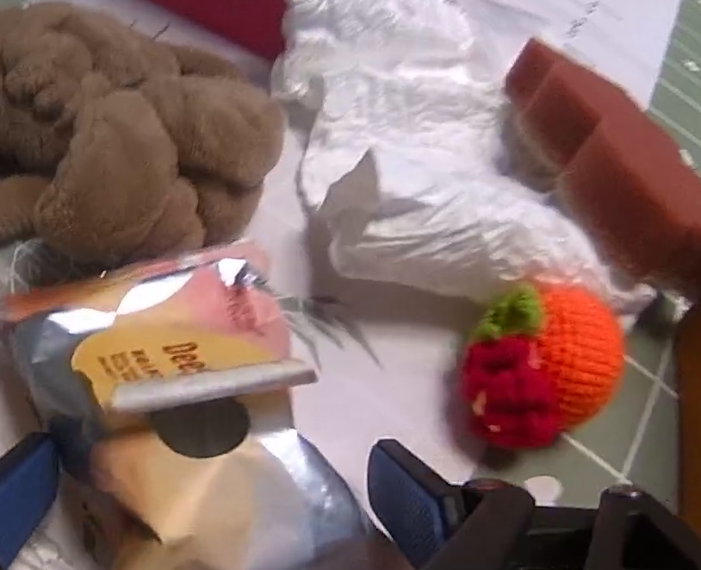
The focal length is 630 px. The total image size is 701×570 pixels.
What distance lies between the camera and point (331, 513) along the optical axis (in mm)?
114

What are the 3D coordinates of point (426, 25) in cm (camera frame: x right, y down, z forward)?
(3.9, -11.8, 28.1)

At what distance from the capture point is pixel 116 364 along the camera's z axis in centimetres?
12.3

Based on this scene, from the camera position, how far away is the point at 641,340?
0.24 m

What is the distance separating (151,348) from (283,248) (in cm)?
9.9

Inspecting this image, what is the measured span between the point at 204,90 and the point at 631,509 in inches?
6.39

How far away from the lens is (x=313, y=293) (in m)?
0.21

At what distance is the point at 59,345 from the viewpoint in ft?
0.42

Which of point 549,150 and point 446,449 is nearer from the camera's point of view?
point 446,449

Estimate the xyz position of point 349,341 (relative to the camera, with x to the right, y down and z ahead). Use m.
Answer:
(0.000, 0.018, 0.208)

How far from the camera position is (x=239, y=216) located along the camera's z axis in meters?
0.20

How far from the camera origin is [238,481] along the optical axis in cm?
11.0

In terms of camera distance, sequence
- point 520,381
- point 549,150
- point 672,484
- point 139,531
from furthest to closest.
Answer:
point 549,150, point 672,484, point 520,381, point 139,531

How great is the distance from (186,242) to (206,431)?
0.09 m

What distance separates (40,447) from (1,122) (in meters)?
0.13

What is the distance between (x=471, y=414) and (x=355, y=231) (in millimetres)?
69

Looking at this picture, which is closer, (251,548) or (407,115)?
(251,548)

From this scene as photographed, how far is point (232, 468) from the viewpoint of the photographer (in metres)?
0.11

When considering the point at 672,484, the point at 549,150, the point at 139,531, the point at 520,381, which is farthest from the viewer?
the point at 549,150

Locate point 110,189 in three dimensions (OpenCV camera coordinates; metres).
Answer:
(-0.063, -0.026, 0.163)

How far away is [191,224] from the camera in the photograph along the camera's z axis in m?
0.19
